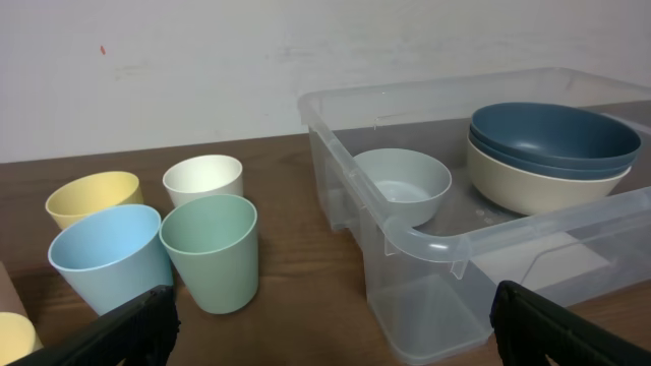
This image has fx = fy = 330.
[request] how far from the container at (x=573, y=252) are the gripper tips right now
Reply in plain English.
[reply] 20.6 centimetres in a straight line.
[request] how far left-right is the yellow cup at (x=105, y=189) relative to the hand
Reply in plain English.
[reply] 22.8 centimetres left, roughly.
[request] How far ahead, along the approach direction, is the yellow cup at (x=105, y=189) from the gripper fingers? Reply in plain English.
[reply] The yellow cup at (x=105, y=189): 22.8 centimetres.
[request] remaining end effector advance to the pale green cup at (x=209, y=228)? Reply in plain English.
[reply] About 18.7 centimetres, forward only.
[request] how far do I still have to push forward to be even with the blue bowl at (x=552, y=135)
Reply in plain English.
[reply] About 33.6 centimetres.
[request] From the wrist camera, does the pale green cup at (x=209, y=228) show up left or right of the gripper? Reply in plain English.
[reply] Pretty sure it's left.
[request] How far forward, along the gripper's axis, is the light blue cup at (x=107, y=270) from the tips of the jaws? Reply in plain English.
[reply] About 10.9 centimetres along the axis.
